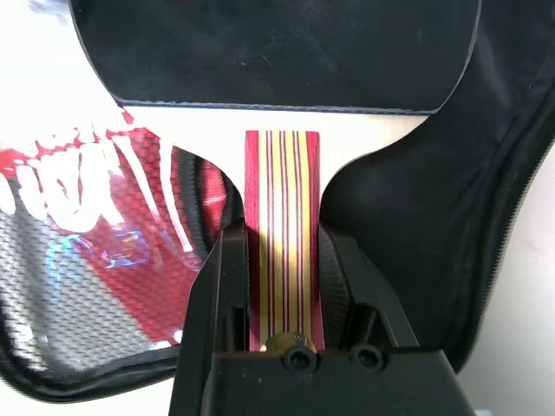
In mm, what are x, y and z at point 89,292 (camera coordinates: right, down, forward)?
(-87, 40, 160)

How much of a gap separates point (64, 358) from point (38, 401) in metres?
0.03

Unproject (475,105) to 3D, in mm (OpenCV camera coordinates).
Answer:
(87, -44, 145)

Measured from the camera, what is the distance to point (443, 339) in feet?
0.49

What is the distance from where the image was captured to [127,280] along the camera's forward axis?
0.16m

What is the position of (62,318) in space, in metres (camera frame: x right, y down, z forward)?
(-0.101, 0.054, 0.163)

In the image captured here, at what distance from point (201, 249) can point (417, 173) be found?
0.10 m

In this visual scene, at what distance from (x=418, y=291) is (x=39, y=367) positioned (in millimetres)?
184

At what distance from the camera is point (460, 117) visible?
0.14 m

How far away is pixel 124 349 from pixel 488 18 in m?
0.22

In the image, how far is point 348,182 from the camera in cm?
14.8

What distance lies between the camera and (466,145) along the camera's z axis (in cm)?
14.5

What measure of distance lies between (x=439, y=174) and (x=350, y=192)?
3.8cm

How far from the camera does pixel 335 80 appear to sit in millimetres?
129

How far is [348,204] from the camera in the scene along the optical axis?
0.491 ft

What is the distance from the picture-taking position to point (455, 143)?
0.476 feet

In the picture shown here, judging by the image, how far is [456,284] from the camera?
14.9cm

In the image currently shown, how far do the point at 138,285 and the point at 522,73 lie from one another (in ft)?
0.64
